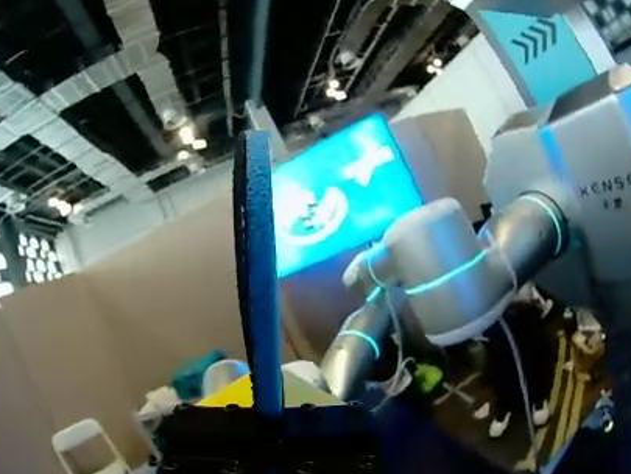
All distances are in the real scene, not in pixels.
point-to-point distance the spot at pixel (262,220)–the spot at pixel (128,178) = 7.34 m
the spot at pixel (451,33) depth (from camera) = 5.66 m
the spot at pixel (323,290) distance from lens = 2.34 m
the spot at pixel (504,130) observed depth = 0.49 m
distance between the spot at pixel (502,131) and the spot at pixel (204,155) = 7.17 m
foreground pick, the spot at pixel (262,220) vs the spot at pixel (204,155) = the spot at pixel (262,220)
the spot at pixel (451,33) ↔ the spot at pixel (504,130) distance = 7.14 m
